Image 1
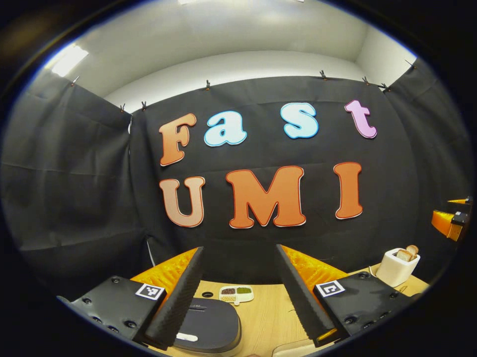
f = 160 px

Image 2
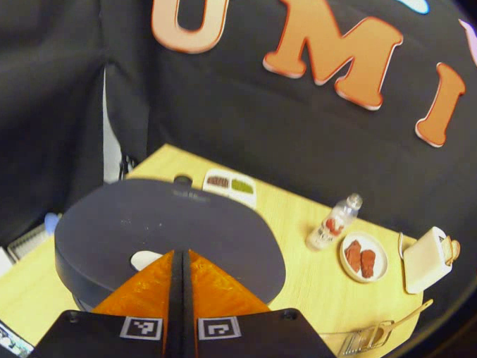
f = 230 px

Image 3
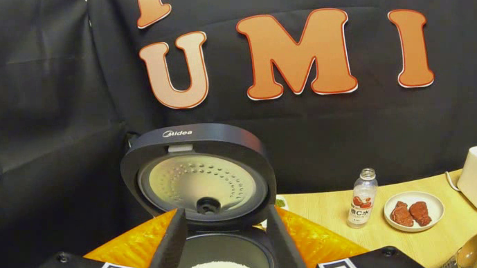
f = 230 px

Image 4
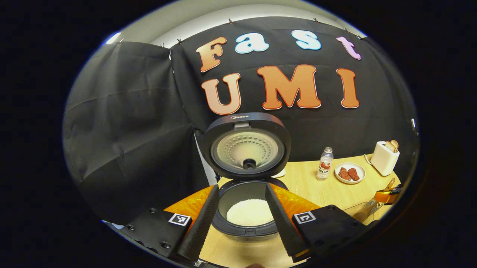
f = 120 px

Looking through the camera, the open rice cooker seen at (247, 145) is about 31.0 cm away.
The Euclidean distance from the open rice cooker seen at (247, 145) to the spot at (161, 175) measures 69.7 cm.
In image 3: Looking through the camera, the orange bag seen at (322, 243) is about 9.7 cm away.
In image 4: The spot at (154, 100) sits 66.9 cm from the camera.
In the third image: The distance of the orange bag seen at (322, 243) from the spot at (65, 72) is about 101.9 cm.
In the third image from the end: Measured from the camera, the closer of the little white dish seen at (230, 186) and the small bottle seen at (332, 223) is the small bottle.
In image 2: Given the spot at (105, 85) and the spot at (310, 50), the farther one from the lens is the spot at (105, 85).
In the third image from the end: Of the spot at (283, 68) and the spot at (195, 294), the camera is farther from the spot at (283, 68).
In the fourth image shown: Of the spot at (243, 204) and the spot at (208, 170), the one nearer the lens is the spot at (243, 204).
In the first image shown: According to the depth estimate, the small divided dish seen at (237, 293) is 53.7 cm from the camera.
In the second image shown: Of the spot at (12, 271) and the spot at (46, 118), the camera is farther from the spot at (46, 118).
